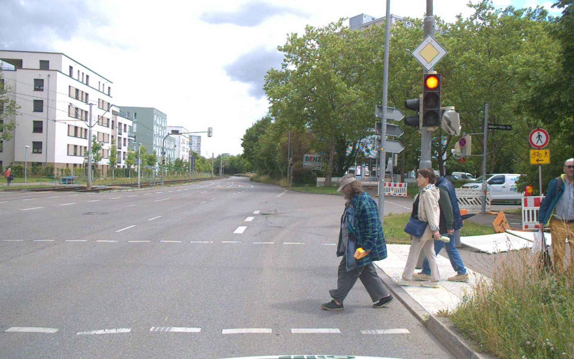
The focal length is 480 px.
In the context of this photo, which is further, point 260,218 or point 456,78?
point 456,78

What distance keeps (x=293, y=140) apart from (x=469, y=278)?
2070 inches

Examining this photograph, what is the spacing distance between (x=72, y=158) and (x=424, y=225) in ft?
259

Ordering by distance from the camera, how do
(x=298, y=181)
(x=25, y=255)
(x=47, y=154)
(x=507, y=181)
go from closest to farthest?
1. (x=25, y=255)
2. (x=507, y=181)
3. (x=298, y=181)
4. (x=47, y=154)

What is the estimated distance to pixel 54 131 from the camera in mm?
70083

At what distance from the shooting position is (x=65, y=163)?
241 feet

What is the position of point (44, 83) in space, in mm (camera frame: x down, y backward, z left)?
(-12794, -69903, 35824)

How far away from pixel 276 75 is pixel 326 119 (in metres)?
6.89

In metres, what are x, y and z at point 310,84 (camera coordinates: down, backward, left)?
(-7.60, -41.80, -1.62)

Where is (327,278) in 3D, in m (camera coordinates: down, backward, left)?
(1.49, -7.44, -0.55)

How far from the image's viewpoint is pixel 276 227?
46.2 feet

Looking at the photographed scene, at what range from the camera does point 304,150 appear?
59207mm

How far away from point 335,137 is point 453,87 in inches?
868

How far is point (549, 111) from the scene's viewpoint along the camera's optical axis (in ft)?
52.2

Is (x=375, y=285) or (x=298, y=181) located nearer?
(x=375, y=285)

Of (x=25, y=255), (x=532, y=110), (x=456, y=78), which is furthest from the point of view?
(x=456, y=78)

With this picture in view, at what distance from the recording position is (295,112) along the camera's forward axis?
141 ft

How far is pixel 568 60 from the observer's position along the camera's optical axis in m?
16.2

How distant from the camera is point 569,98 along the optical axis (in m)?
15.2

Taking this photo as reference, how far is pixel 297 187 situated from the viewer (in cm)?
4691

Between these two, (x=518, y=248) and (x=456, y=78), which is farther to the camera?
(x=456, y=78)

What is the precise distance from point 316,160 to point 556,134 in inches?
1413

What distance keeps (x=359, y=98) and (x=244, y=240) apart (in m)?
37.2
